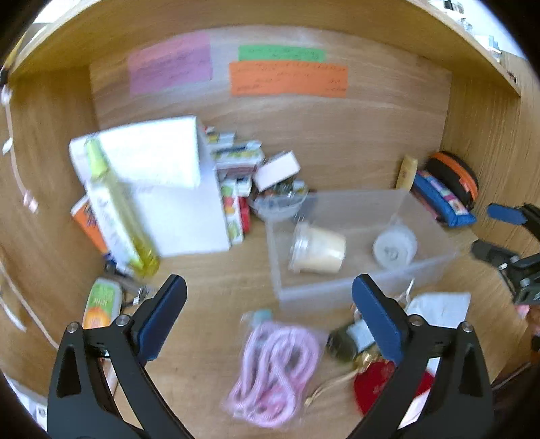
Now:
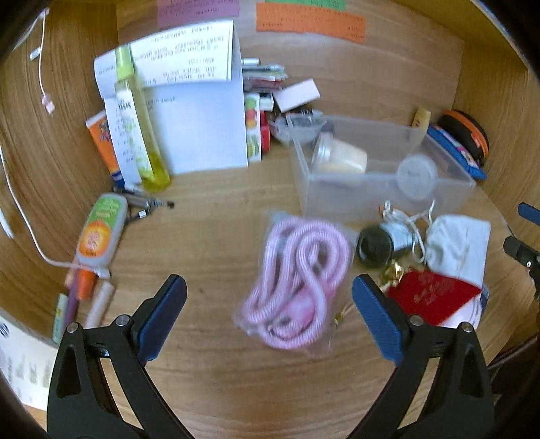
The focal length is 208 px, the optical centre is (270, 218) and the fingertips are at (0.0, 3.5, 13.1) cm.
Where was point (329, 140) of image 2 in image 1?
[306, 230]
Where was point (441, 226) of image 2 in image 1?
[417, 309]
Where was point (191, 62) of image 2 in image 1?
[159, 164]
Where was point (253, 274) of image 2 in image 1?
[237, 364]
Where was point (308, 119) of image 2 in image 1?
[288, 198]
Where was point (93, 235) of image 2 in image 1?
[95, 321]
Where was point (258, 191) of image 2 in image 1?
[239, 280]
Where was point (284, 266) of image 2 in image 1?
[260, 367]
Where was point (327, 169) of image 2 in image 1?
[304, 261]
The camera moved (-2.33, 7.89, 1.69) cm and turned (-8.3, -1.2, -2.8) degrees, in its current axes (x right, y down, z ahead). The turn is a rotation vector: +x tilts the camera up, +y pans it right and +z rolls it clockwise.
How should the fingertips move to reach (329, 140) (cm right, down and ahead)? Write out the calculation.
Same point in image 1: (306, 230)
Lens distortion: too large to triangulate
Depth by eye ≈ 23.4 cm
Right of the camera ≈ 7.3 cm
Down from the camera ≈ -9.6 cm
From the fingertips = (right, down, depth) − fingertips = (7.3, -9.6, 23.4) − (0.0, 3.5, 13.1) = (7.3, -13.1, 10.3) cm
If I closed now, would that point be between the fingertips? no
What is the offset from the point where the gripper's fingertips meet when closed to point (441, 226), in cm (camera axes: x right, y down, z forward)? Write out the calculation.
Same point in image 1: (417, 309)
Lens distortion: too large to triangulate
Depth by eye ≈ 17.8 cm
Right of the camera ≈ 19.7 cm
Down from the camera ≈ 0.9 cm
From the fingertips = (right, down, depth) − fingertips = (19.7, 0.9, 17.8) − (0.0, 3.5, 13.1) = (19.7, -2.6, 4.7) cm
If I closed now, would that point be between the fingertips? no
